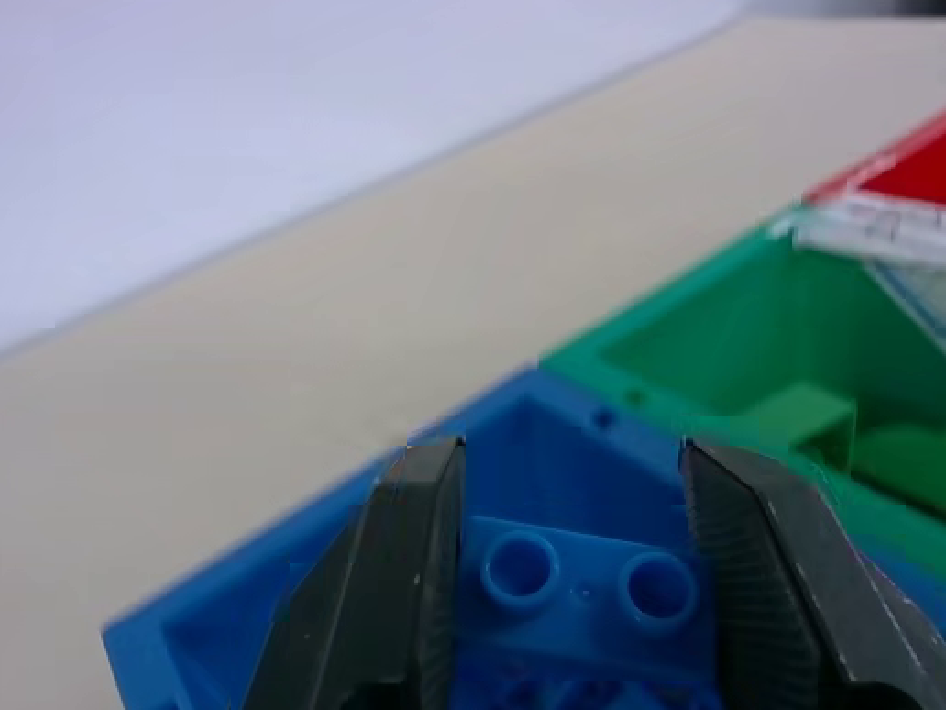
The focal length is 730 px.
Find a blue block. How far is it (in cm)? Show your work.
Pixel: (574, 604)
Edge pixels: (576, 674), (600, 538)
Apparent size = √((600 - 576)² + (674 - 538)²) = 138 px
True size ≈ 1.6 cm
Distance from the camera = focal length · true size / apparent size = 730 · 1.6 / 138 = 8.5 cm
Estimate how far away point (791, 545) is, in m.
0.07
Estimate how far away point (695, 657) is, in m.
0.08
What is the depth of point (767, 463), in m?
0.08
